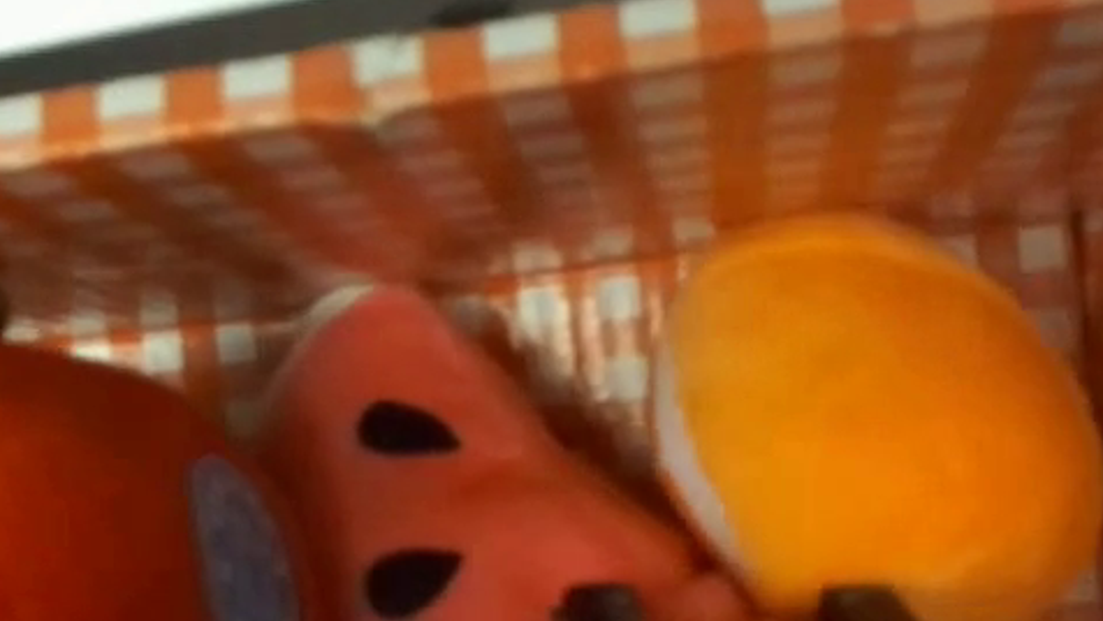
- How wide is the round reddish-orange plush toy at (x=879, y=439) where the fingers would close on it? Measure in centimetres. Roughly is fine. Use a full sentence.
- The span of the round reddish-orange plush toy at (x=879, y=439) from edge to edge is 5 centimetres.
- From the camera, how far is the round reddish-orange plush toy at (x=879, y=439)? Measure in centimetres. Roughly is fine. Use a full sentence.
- In camera coordinates, the round reddish-orange plush toy at (x=879, y=439) has a depth of 17 centimetres.
